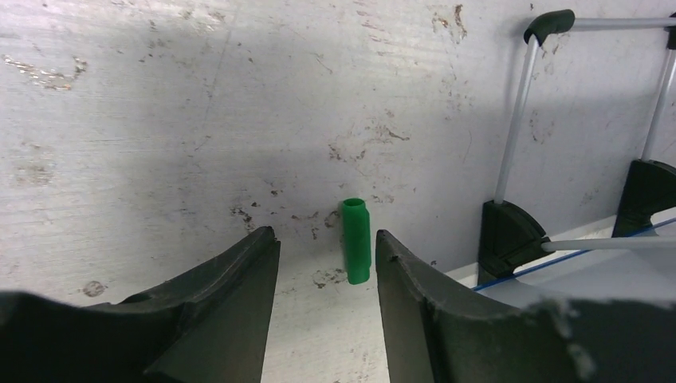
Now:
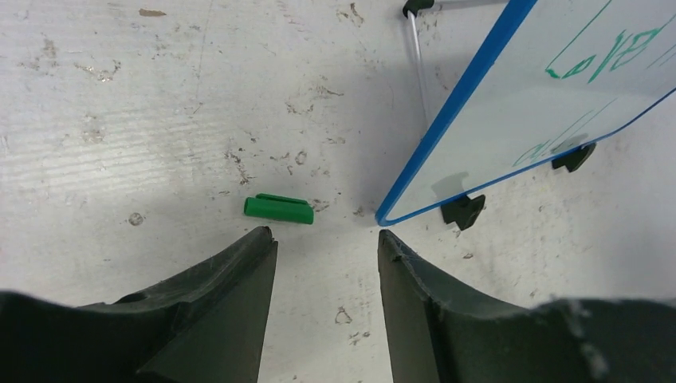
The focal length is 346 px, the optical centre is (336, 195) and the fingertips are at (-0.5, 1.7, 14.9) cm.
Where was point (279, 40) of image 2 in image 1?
[342, 50]
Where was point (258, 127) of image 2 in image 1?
[285, 176]
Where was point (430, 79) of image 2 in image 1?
[521, 127]
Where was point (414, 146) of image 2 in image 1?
[475, 211]
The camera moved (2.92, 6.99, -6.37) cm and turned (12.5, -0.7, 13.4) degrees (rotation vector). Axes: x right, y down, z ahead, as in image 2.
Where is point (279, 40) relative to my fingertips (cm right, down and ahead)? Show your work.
Match in image 1: (342, 50)
Lens distortion: small
Without the rotation = (342, 50) rotated by (-12.5, 0.7, -13.4) degrees = (323, 134)
Disparity in y = 134 − 40 = 94 px
Pixels from centre = 134 − 195 = -61 px
Depth = (focal length × move down − pixels from centre × move ahead) / disparity = (346 × 6.99 − (-61) × (-6.37)) / 94 = (2418.54 − 388.57) / 94 = 2029.97 / 94 = 21.6 cm
Right of the camera = (x − centre x) × depth / focal length = (279 − 336) × 21.6 / 346 = -3.6 cm
Down from the camera = (y − centre y) × depth / focal length = (40 − 195) × 21.6 / 346 = -9.7 cm
From the fingertips = (right, down, depth) − fingertips = (-3.6, -9.7, 21.6) − (-0.5, 1.7, 14.9) = (-3.1, -11.4, 6.7) cm
Between the fingers? no
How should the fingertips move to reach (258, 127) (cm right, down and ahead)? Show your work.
Match in image 1: (285, 176)
Lens distortion: small
Without the rotation = (285, 176) rotated by (-12.5, 0.7, -13.4) degrees = (294, 263)
Disparity in y = 263 − 127 = 136 px
Pixels from centre = 263 − 195 = 68 px
Depth = (focal length × move down − pixels from centre × move ahead) / disparity = (346 × 6.99 − 68 × (-6.37)) / 136 = (2418.54 − (-433.16)) / 136 = 2851.7 / 136 = 21.0 cm
Right of the camera = (x − centre x) × depth / focal length = (258 − 336) × 21.0 / 346 = -4.7 cm
Down from the camera = (y − centre y) × depth / focal length = (127 − 195) × 21.0 / 346 = -4.1 cm
From the fingertips = (right, down, depth) − fingertips = (-4.7, -4.1, 21.0) − (-0.5, 1.7, 14.9) = (-4.2, -5.8, 6.1) cm
Between the fingers? no
